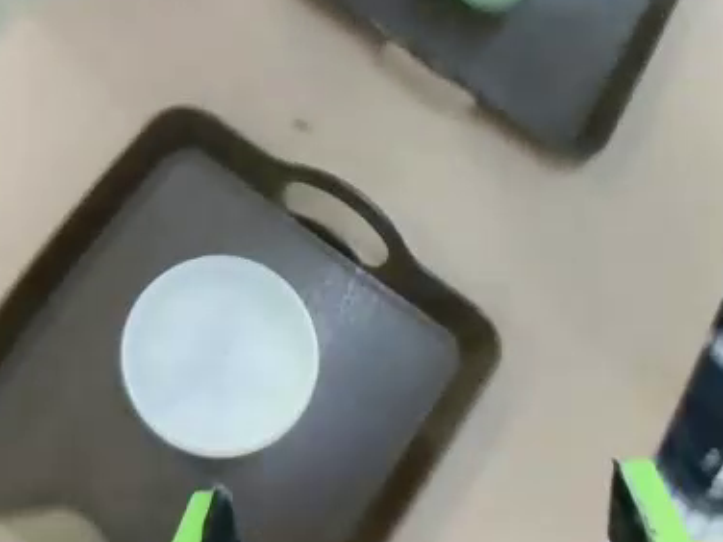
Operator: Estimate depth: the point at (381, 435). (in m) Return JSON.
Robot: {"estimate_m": 0.457}
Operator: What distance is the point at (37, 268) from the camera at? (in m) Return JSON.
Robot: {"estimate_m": 0.419}
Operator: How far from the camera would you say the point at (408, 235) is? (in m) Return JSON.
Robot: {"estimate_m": 0.493}
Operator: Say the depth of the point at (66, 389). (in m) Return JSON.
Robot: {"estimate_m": 0.426}
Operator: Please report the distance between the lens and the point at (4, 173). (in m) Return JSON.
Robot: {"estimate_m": 0.449}
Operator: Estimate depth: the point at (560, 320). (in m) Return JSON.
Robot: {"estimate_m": 0.500}
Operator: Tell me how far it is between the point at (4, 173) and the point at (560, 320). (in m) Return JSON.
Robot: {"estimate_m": 0.416}
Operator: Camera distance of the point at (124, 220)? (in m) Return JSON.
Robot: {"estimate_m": 0.455}
